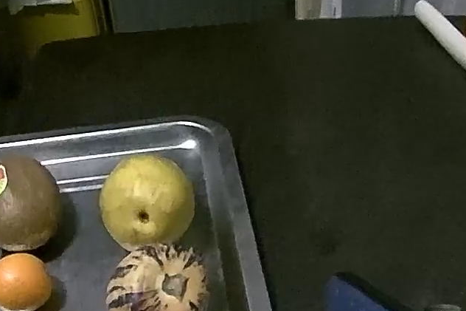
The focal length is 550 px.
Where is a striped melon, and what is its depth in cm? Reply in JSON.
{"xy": [157, 295], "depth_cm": 25.8}
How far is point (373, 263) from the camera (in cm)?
30.3
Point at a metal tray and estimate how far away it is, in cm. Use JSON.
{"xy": [240, 227], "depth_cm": 32.2}
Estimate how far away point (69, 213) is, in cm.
37.1
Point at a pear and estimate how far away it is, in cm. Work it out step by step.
Pixel: (146, 201)
Endpoints: (99, 208), (193, 192)
Size in pixels = sqrt((193 - 99)^2 + (208 - 192)^2) = 95 px
Real size: about 5.5 cm
Distance from the camera = focal length * real size / size in pixels = 550 * 5.5 / 95 = 31.8 cm
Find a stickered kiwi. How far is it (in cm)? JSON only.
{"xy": [15, 201], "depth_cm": 32.8}
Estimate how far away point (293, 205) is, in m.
0.35
